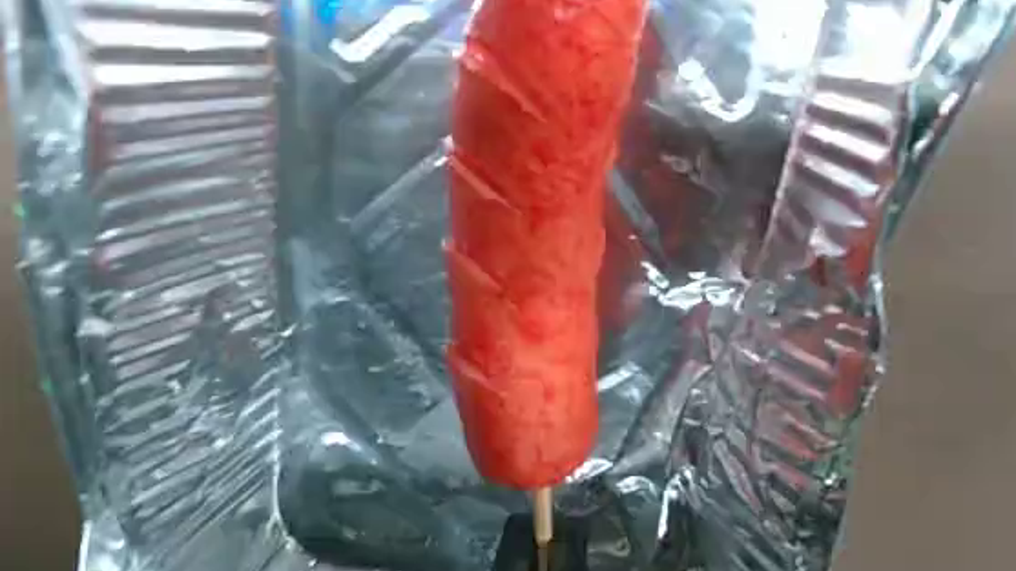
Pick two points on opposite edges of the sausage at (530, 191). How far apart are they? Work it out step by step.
Physical size ~ 2.5 cm
Edge pixels: (451, 182), (602, 200)
Size in the image = sqrt((602 - 451)**2 + (200 - 182)**2) = 152 px
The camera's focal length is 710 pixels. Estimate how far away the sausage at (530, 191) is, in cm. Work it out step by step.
Distance = focal length * physical size / size in the image = 710 * 2.5 / 152 = 11.7 cm
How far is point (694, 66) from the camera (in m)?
0.149
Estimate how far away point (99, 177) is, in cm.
14.4
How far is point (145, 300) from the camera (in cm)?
15.7
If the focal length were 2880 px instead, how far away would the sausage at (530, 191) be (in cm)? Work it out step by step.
Distance = focal length * physical size / size in the image = 2880 * 2.5 / 152 = 47.4 cm
